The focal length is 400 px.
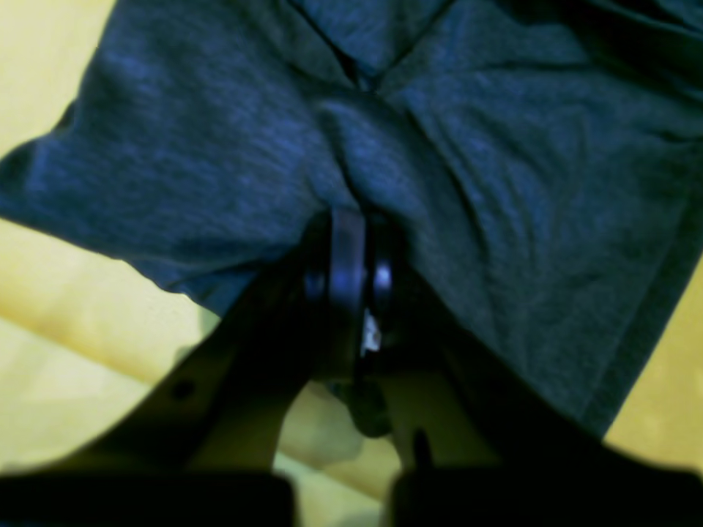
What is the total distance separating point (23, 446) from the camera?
10.6 centimetres

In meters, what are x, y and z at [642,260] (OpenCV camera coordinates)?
(0.107, -0.001, 0.149)

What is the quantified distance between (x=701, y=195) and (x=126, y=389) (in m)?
0.214

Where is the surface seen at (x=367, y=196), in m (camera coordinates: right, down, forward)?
(0.005, -0.019, 0.114)

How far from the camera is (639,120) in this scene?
0.147 meters

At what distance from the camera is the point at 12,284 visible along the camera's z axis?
0.107 m

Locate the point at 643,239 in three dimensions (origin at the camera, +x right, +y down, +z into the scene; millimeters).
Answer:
(107, -9, 148)

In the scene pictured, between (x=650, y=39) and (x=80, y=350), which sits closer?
(x=80, y=350)

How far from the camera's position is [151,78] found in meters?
0.109

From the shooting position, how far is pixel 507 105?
5.32 inches

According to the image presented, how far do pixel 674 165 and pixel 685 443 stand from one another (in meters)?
0.109

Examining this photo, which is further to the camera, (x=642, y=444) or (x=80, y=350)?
(x=642, y=444)

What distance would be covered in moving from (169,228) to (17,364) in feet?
0.188

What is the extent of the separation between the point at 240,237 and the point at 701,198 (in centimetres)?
17.3

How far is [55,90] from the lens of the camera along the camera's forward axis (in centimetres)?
11.2

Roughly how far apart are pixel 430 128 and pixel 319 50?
42mm

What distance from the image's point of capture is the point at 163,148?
0.107 meters

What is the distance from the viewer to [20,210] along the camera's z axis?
0.104 meters

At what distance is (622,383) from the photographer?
15.1 cm

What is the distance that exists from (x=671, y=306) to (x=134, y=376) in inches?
7.53

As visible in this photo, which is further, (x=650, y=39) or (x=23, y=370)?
(x=650, y=39)
